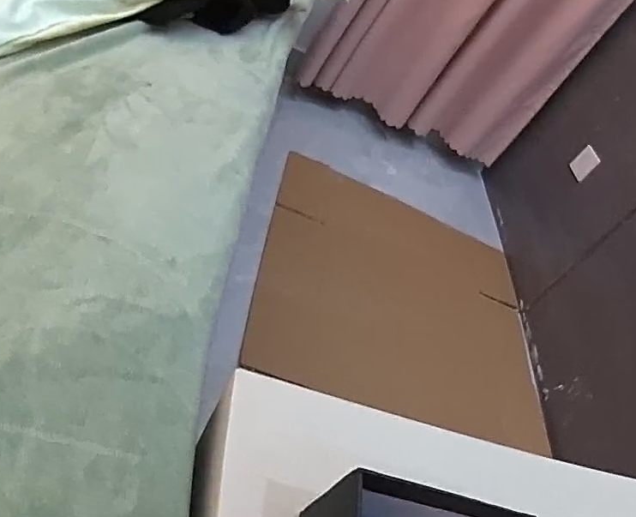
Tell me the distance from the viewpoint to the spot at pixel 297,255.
42.8 inches
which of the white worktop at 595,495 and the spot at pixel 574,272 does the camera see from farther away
the spot at pixel 574,272
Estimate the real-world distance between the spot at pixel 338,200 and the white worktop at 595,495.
40.3 inches
